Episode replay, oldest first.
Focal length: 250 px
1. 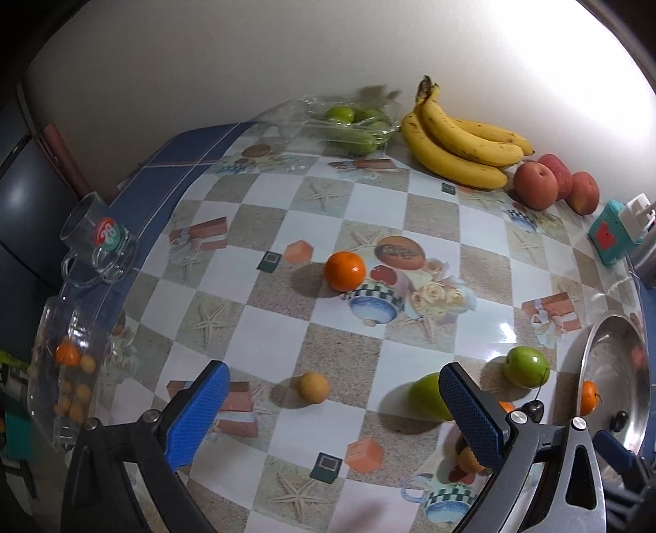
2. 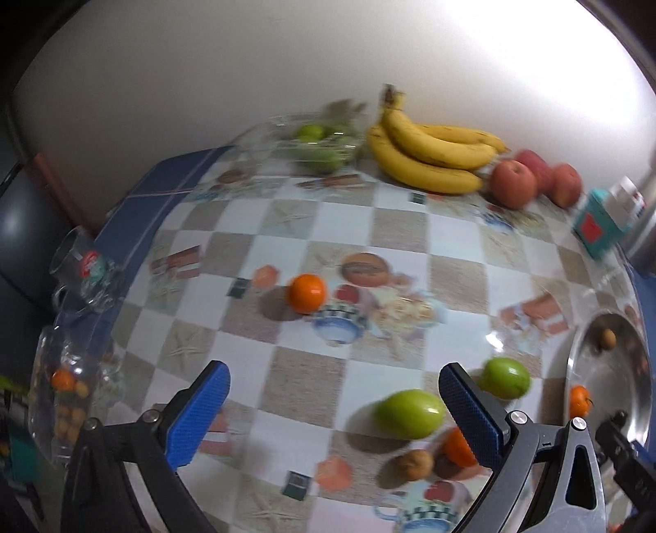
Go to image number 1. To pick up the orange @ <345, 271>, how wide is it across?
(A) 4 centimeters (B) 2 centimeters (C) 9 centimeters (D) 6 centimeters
A
